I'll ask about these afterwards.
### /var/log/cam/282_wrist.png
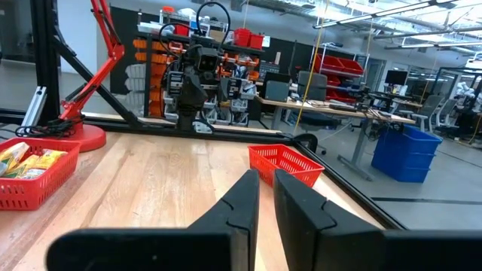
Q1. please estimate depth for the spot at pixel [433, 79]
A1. 4.90 meters

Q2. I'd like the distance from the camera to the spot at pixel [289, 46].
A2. 4.60 meters

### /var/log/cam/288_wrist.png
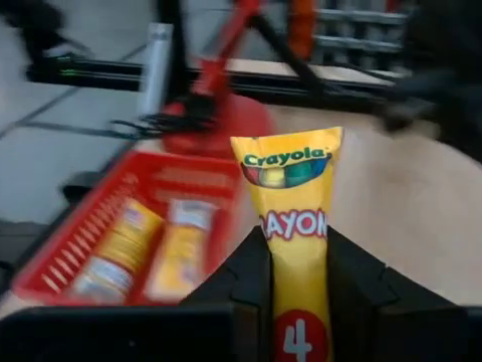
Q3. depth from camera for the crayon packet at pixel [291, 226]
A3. 0.08 meters

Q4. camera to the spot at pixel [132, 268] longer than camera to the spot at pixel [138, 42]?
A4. no

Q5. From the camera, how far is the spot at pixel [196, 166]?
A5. 0.30 meters

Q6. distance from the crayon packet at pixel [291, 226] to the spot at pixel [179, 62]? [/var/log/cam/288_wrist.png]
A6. 0.46 meters

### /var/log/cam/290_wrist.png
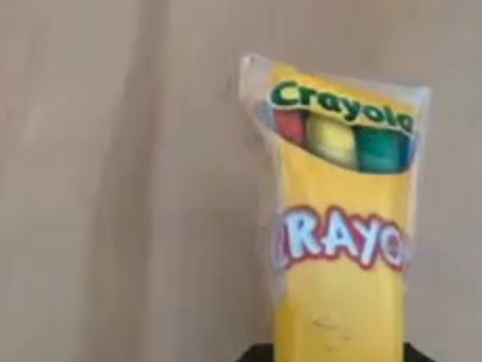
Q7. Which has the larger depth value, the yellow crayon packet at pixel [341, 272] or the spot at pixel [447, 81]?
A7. the spot at pixel [447, 81]

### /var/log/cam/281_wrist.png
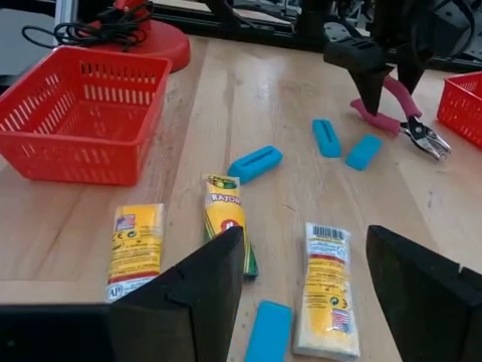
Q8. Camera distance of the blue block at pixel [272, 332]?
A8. 0.20 meters

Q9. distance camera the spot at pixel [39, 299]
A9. 0.21 meters

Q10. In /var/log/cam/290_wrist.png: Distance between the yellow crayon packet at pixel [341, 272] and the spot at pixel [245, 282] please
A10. 0.04 meters

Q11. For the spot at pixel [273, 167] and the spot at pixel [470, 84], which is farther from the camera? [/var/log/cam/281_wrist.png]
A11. the spot at pixel [470, 84]

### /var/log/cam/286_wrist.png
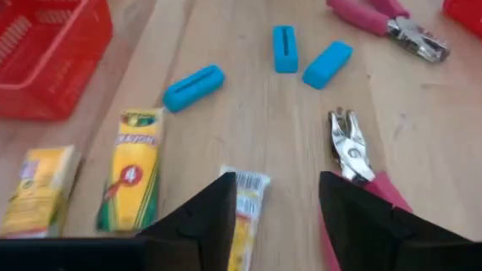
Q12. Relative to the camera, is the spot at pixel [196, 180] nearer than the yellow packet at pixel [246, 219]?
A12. no

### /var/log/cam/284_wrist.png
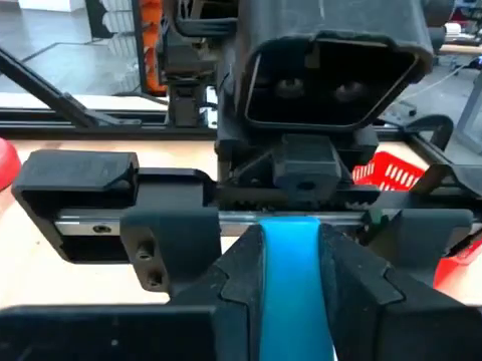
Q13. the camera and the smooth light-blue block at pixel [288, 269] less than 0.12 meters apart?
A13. yes

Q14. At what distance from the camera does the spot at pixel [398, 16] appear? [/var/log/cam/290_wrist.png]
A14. 0.16 meters

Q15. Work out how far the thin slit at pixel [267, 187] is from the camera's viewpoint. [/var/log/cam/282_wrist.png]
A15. 0.53 meters

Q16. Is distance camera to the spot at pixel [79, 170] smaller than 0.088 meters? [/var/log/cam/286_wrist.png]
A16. no

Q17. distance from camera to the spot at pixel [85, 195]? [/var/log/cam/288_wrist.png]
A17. 0.34 meters

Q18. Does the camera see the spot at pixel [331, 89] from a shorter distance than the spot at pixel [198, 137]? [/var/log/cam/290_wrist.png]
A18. yes

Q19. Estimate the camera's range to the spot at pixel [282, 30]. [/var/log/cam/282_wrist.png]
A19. 4.67 meters

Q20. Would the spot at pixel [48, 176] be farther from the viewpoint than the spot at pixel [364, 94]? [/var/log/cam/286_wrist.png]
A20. no

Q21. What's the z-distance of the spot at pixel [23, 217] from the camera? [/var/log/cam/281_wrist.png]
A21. 0.26 meters

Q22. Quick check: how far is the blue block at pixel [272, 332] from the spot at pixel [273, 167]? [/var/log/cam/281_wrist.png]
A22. 0.17 meters

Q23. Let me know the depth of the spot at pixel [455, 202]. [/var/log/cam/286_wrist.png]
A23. 0.19 meters

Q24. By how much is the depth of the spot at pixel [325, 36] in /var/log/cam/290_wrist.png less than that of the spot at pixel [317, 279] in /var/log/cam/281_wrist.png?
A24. 0.06 meters

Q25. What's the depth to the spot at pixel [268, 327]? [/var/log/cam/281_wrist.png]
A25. 0.20 meters

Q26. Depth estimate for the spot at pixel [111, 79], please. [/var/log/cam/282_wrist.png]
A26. 3.79 meters

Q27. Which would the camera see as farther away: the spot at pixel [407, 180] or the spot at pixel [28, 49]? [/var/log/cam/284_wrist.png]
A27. the spot at pixel [28, 49]

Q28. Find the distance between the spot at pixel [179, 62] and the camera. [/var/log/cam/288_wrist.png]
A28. 0.49 meters

